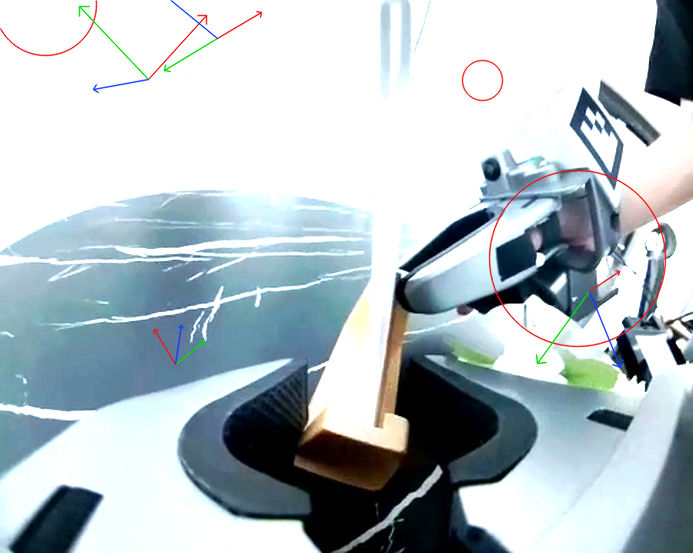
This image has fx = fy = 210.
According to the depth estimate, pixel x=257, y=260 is 8.4 inches from the camera.
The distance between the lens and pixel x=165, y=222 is 8.8 inches.
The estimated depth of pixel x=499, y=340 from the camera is 7.3 inches.
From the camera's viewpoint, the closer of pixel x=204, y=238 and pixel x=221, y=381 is pixel x=221, y=381.
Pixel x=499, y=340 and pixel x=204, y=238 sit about 13.1 inches from each other.
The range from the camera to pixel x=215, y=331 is 5.3 inches.
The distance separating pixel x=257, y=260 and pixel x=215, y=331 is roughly 3.8 inches.
